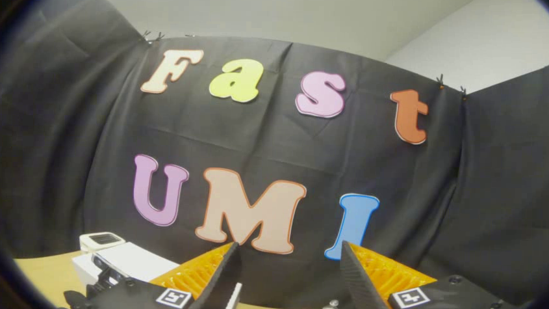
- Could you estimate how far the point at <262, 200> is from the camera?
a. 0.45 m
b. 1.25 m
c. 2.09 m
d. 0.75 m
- d
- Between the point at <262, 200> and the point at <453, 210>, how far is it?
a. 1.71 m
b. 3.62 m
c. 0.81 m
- c
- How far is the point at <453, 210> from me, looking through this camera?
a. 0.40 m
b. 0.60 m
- b
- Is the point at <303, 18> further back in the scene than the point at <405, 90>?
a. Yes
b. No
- a
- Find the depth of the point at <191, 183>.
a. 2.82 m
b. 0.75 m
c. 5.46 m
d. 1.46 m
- b
